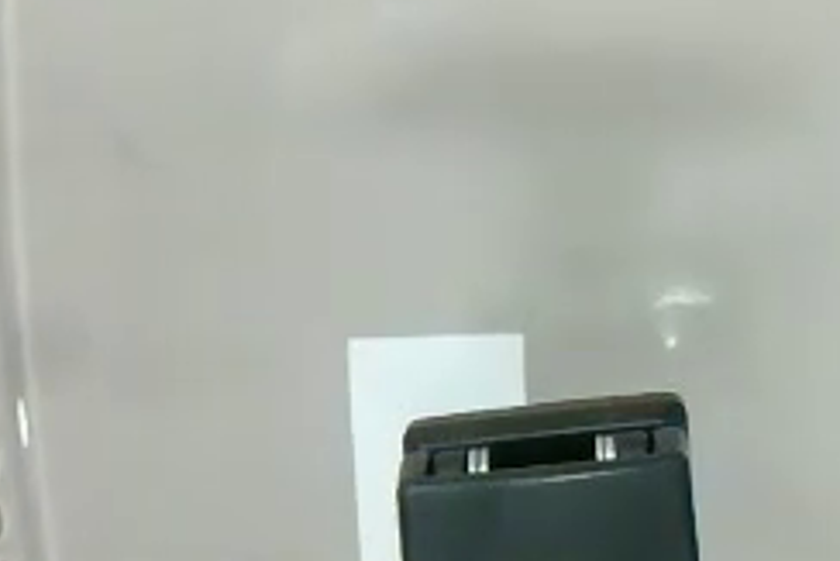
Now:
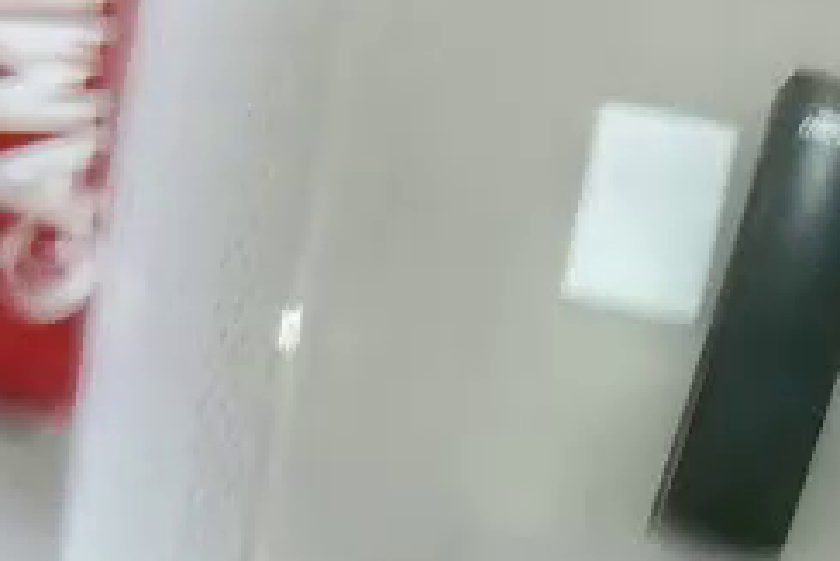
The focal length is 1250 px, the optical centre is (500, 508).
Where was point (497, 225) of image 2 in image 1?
[266, 514]
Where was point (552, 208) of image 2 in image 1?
[325, 478]
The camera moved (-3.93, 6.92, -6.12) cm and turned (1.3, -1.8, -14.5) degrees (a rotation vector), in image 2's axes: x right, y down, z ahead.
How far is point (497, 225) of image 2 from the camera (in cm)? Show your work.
In image 1: (266, 514)
Lens distortion: small
With the camera's turn undone = (266, 514) rotated by (-1.3, 1.8, 14.5) degrees = (308, 488)
Parallax in y = 488 - 225 = 263 px
Pixels from centre = 488 - 508 = -20 px
Depth = (focal length * move down - pixels from centre * move ahead) / parallax = (1250 * 6.92 - (-20) * (-6.12)) / 263 = (8650 - 122.4) / 263 = 8527.6 / 263 = 32.4 cm
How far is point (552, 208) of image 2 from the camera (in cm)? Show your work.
In image 1: (325, 478)
Lens distortion: small
With the camera's turn undone = (325, 478) rotated by (-1.3, 1.8, 14.5) degrees = (374, 468)
Parallax in y = 468 - 208 = 260 px
Pixels from centre = 468 - 508 = -40 px
Depth = (focal length * move down - pixels from centre * move ahead) / parallax = (1250 * 6.92 - (-40) * (-6.12)) / 260 = (8650 - 244.8) / 260 = 8405.2 / 260 = 32.3 cm
